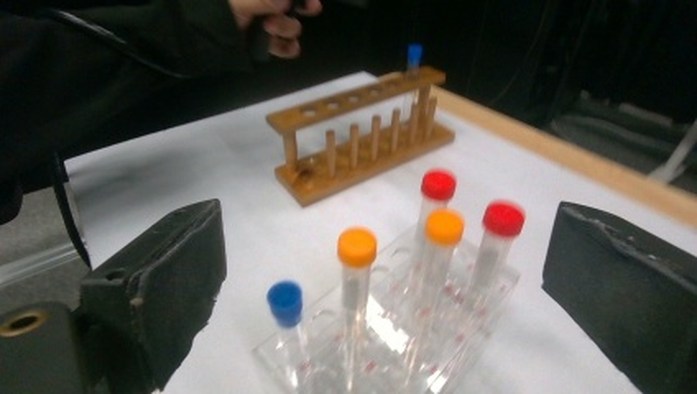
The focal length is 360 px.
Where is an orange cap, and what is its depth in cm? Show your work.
Pixel: (357, 245)
Edges: (356, 227), (356, 266)
Size in pixels = 266 - 227 = 39 px
Physical size: about 2.1 cm
Distance from the camera = focal length * physical size / size in pixels = 360 * 2.1 / 39 = 19.4 cm
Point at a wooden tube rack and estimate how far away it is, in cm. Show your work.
Pixel: (316, 176)
Edges: (286, 160), (435, 111)
Size in pixels = sqrt((435 - 286)^2 + (160 - 111)^2) = 157 px
Physical size: about 19.4 cm
Distance from the camera = focal length * physical size / size in pixels = 360 * 19.4 / 157 = 44.5 cm
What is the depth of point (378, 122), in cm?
39.7
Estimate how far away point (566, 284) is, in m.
0.09
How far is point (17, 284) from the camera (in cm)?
110.8
